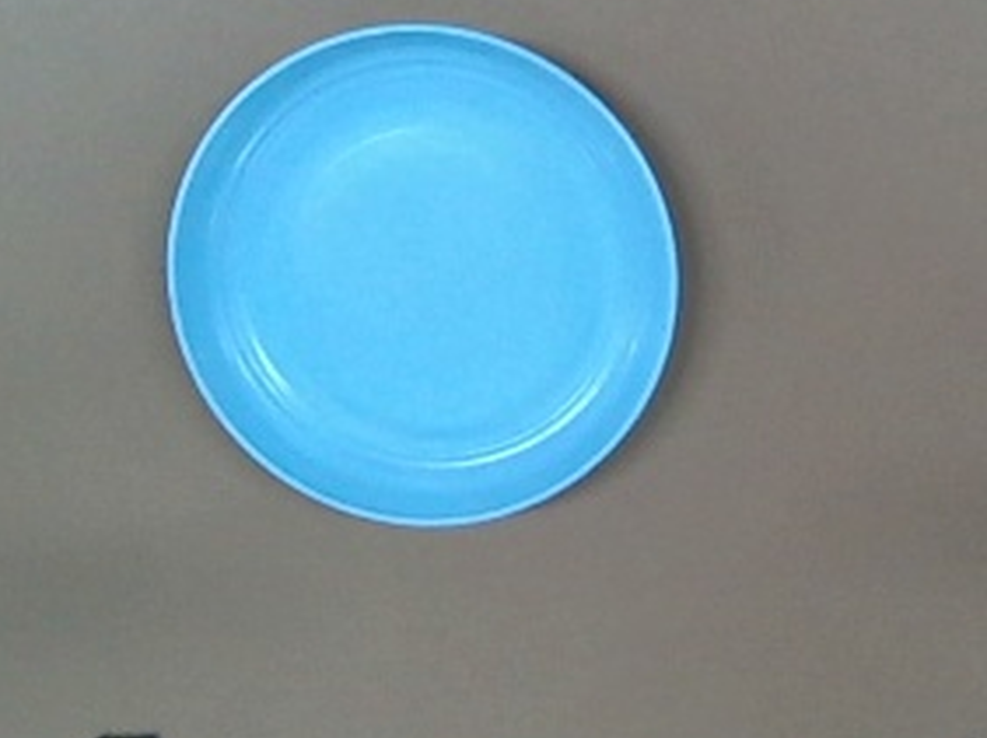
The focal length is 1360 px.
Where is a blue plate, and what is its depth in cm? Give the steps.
Position in the image: (421, 236)
Opposite edges: (169, 274), (677, 274)
Span in the image = 677 - 169 = 508 px
Actual span ≈ 20.0 cm
Distance = focal length * actual span / span in the image = 1360 * 20.0 / 508 = 53.5 cm
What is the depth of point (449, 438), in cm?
55.8
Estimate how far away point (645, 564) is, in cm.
57.2
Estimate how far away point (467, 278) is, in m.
0.547
